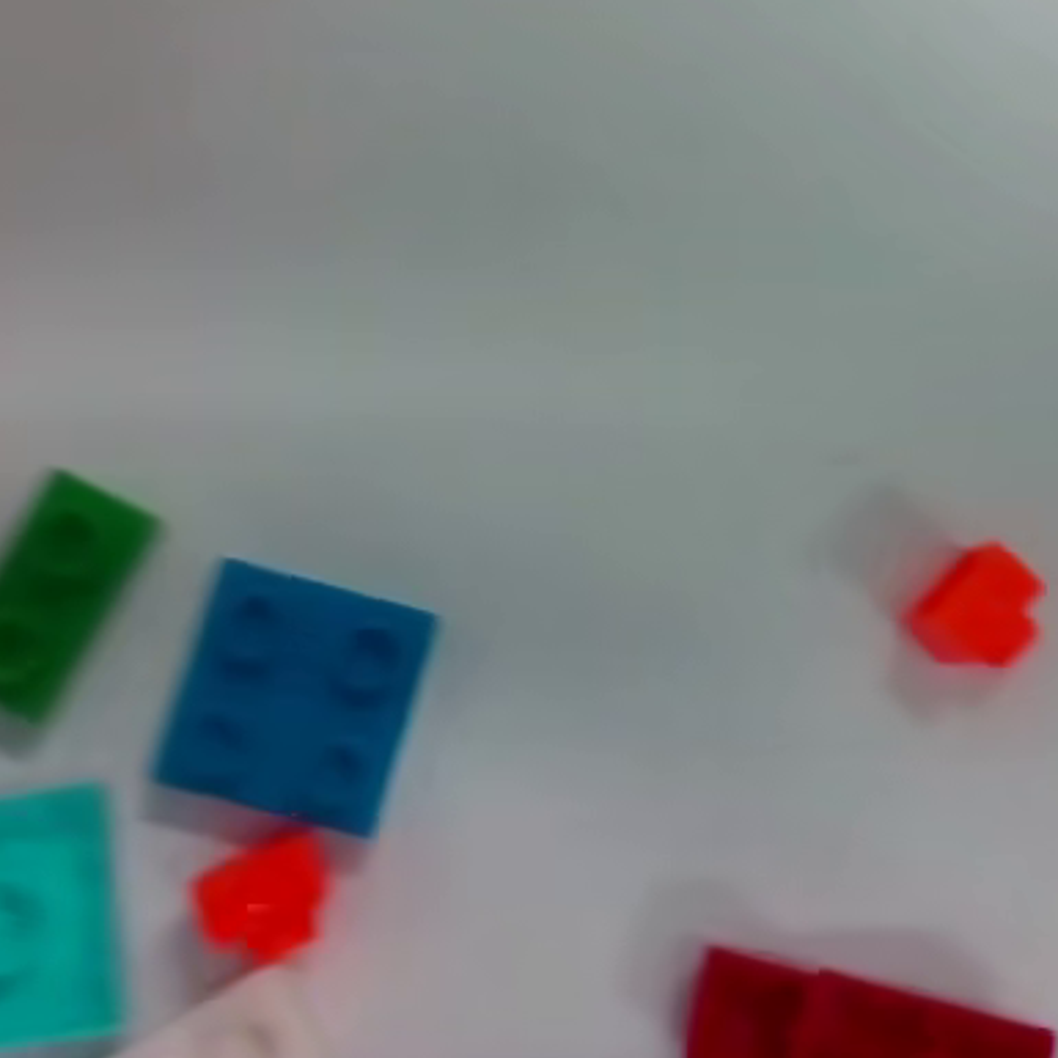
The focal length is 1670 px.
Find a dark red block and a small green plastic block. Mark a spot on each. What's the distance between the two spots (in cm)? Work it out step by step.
Dark red block: pixel (743, 996), depth ≈ 22.6 cm
Small green plastic block: pixel (28, 627), depth ≈ 22.3 cm
Offset across the image ≈ 10.7 cm
Depth offset = 22.6 - 22.3 = 0.3 cm
Straight-line distance = √(offset across the image² + depth offset²) = √(10.7² + 0.3²) = 10.7 cm
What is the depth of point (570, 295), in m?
0.249
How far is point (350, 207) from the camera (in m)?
0.248
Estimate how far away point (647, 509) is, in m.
0.244
